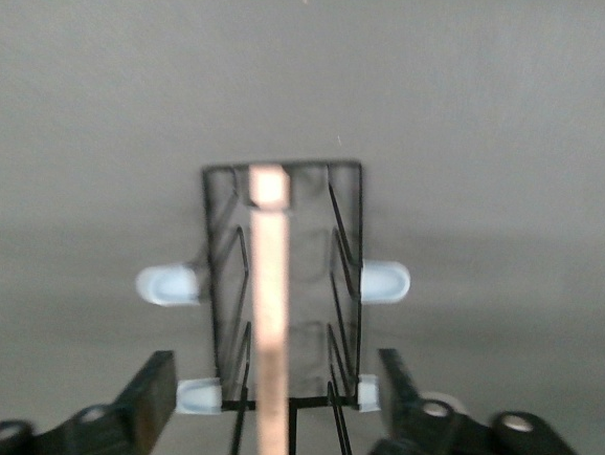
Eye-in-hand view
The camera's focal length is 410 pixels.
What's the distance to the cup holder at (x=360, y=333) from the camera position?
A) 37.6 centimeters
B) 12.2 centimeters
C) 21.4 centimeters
A)
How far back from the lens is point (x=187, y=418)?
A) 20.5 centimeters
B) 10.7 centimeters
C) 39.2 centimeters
C)
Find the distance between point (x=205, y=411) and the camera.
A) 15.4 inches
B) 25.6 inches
A)
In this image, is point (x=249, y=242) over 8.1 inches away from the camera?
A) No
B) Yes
B)
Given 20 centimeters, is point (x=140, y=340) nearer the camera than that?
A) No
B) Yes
A)
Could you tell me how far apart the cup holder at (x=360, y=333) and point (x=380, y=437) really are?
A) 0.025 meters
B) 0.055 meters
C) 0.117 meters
C)
